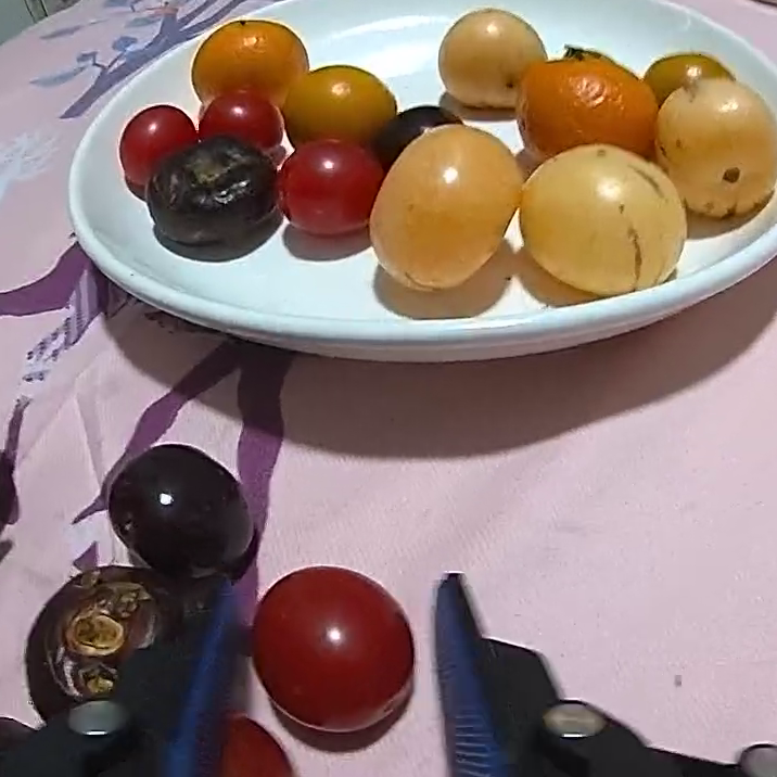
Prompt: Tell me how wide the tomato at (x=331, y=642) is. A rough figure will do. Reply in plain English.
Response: It's about 0.03 meters across.

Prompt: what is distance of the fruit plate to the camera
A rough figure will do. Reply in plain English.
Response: The depth is 0.18 meters.

